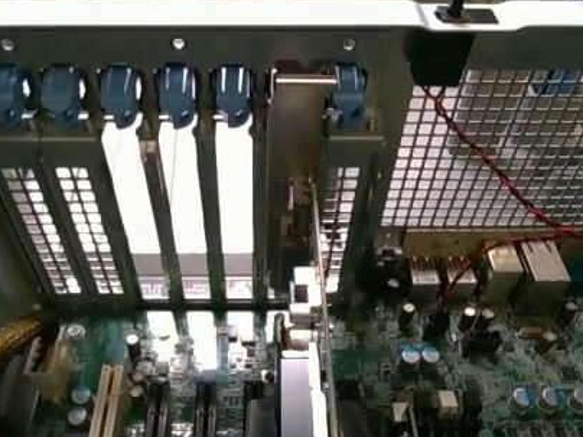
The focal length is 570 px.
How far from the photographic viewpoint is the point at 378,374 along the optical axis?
0.858 feet

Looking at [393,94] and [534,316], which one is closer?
[393,94]

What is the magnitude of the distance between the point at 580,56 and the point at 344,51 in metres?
0.08

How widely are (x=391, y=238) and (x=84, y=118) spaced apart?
150 millimetres

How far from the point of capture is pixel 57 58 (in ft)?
0.63

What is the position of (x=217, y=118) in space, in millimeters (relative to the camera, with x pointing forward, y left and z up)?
(205, 27, 36)

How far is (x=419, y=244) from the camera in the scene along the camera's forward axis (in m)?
0.28

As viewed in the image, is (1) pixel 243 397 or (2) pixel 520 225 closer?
(1) pixel 243 397

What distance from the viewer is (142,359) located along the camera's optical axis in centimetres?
25.8

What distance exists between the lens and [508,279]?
27.5cm

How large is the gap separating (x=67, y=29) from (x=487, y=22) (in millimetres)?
133

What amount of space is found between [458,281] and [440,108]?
0.10 metres

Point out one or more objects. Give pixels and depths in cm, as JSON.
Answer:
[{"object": "blue slot clips", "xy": [119, 93], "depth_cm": 19.5}, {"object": "motherboard", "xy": [551, 388], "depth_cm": 25.2}]

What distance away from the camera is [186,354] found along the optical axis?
0.862 feet

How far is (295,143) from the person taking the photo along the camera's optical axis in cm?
20.8

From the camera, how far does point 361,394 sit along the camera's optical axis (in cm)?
25.4

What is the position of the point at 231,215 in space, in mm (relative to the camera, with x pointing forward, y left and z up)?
(243, 26, 1)

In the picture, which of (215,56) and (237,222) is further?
(237,222)
